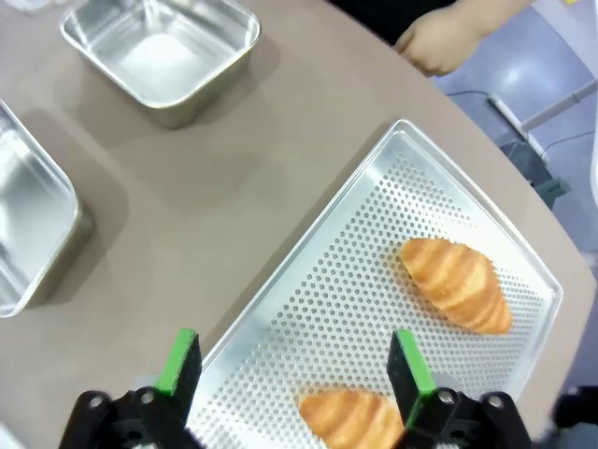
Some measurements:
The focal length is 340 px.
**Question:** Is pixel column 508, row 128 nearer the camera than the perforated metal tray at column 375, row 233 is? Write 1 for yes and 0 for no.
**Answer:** 0

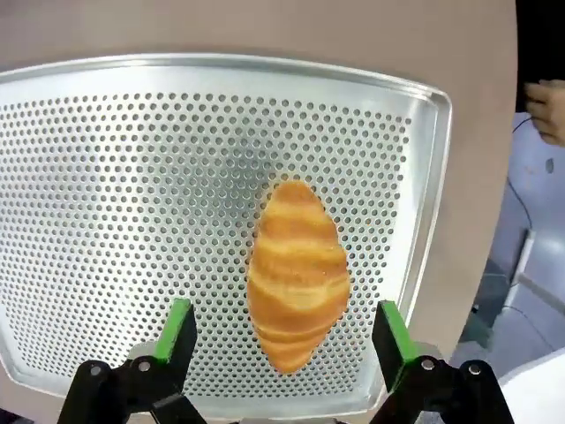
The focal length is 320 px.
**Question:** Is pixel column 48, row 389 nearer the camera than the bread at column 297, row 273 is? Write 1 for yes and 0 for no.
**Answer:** 0

